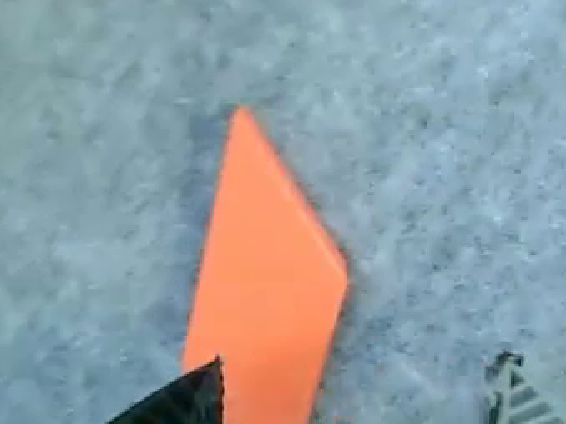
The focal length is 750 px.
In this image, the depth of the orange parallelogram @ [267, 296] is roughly 13.1 centimetres.
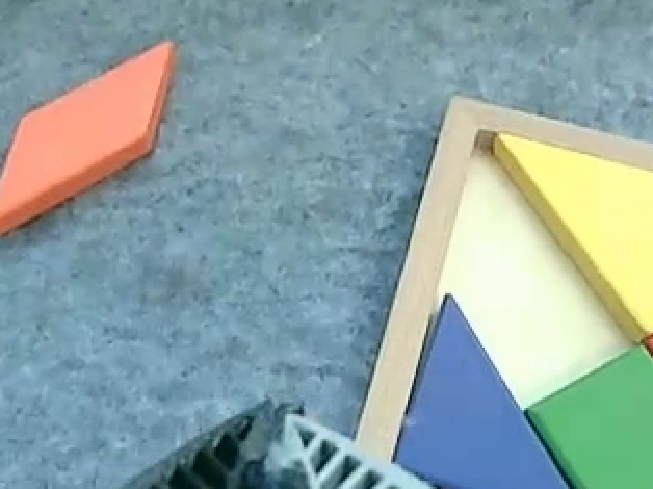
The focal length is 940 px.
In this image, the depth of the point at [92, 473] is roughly 22.1 centimetres.
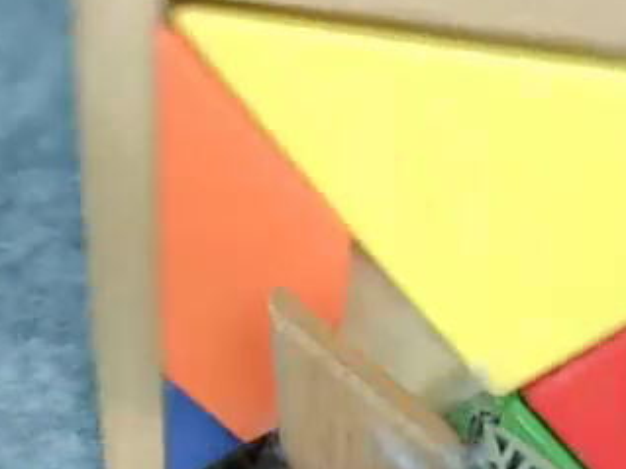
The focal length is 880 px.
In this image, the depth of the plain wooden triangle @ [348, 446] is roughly 11.4 centimetres.
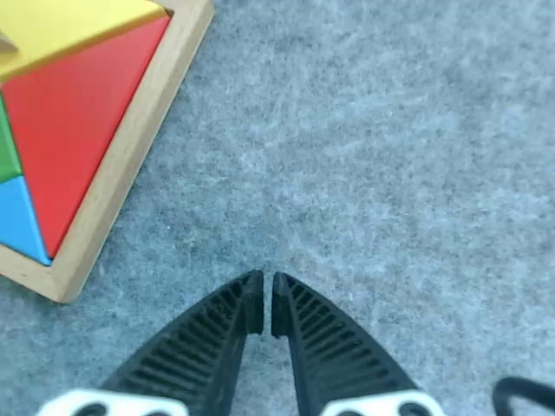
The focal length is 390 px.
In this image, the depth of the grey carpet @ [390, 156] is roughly 14.1 centimetres.
